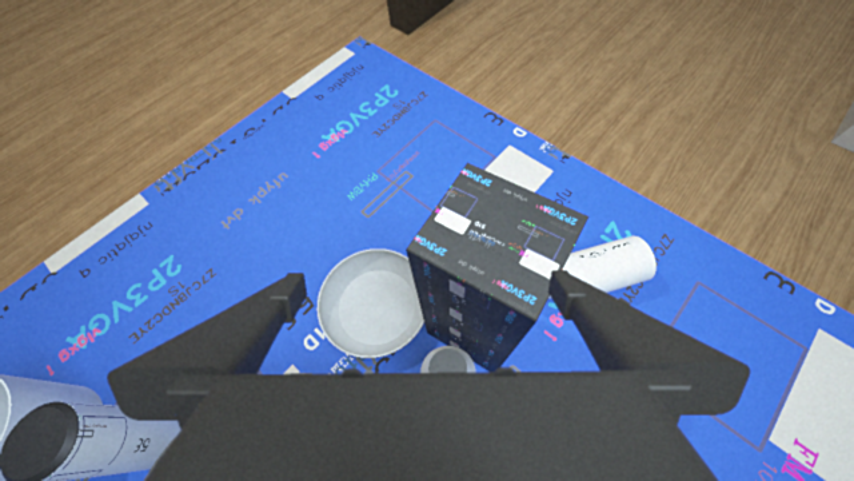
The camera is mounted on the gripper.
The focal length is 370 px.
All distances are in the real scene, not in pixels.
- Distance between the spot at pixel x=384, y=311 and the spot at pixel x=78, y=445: 26.4 centimetres
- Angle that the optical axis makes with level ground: 63°
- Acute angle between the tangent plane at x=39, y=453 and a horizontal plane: 0°
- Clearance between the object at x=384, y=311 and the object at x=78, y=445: 16.3 centimetres
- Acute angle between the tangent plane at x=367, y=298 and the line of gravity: 90°
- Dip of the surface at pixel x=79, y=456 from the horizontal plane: 90°
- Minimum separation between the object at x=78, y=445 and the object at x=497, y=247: 26.2 centimetres
